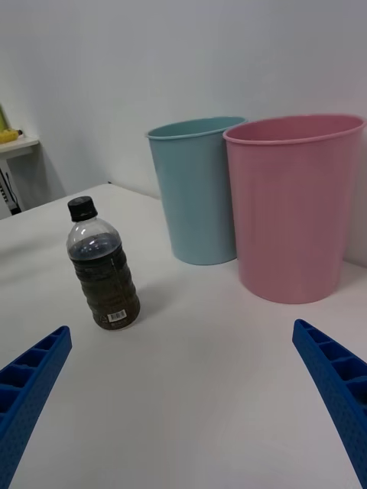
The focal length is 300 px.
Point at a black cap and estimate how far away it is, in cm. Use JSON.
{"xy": [84, 208], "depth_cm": 34.9}
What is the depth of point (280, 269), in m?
0.387
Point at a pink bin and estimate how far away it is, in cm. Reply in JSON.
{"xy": [292, 195], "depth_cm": 33.2}
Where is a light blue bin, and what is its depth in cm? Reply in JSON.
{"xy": [191, 169], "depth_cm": 43.9}
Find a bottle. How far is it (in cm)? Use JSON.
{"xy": [97, 254], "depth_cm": 36.0}
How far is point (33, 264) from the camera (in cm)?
62.4
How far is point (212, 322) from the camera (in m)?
0.405
